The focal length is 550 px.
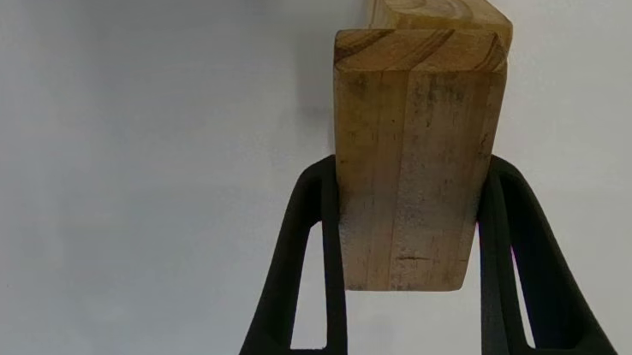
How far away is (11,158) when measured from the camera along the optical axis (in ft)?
0.578

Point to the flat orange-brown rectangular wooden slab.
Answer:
(414, 160)

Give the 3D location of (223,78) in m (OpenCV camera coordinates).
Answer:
(-0.027, -0.029, 0.168)

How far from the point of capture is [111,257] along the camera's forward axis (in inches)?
7.72

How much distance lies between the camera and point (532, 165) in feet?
0.613

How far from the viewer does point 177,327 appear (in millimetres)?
214

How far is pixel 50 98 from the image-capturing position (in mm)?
170

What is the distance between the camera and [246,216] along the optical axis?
19.2 cm

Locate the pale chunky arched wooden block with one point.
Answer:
(438, 6)

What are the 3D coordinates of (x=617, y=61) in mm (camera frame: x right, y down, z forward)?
(96, -37, 171)

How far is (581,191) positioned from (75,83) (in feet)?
0.564

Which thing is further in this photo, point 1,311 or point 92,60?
point 1,311

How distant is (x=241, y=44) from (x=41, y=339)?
13.6cm

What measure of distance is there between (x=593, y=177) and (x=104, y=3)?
168mm

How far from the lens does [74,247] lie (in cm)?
19.3

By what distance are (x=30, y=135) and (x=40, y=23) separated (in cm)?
3.5

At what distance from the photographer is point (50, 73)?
0.545 ft

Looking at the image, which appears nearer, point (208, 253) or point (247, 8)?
point (247, 8)

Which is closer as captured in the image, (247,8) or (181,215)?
(247,8)
